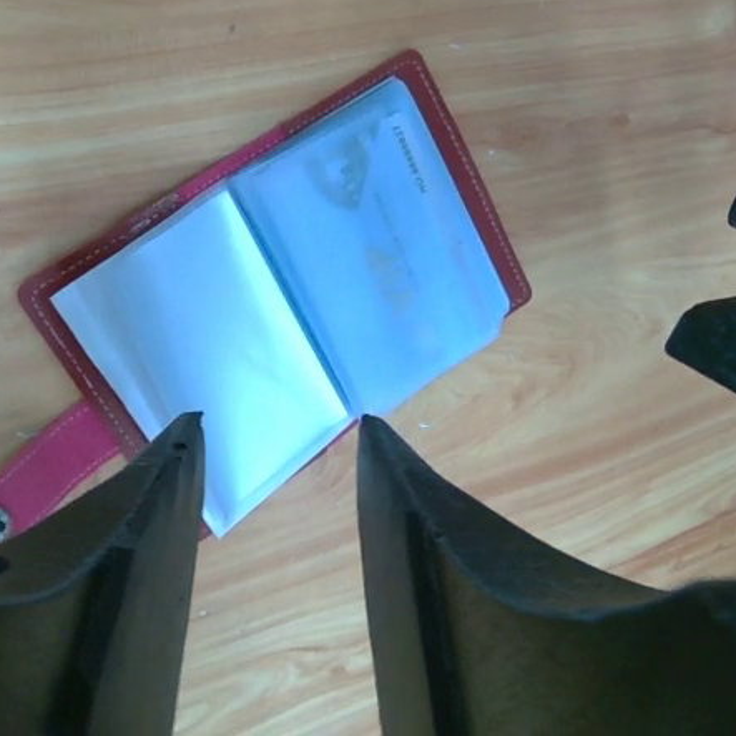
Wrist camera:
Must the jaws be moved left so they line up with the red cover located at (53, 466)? yes
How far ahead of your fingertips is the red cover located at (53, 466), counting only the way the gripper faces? ~2.9 centimeters
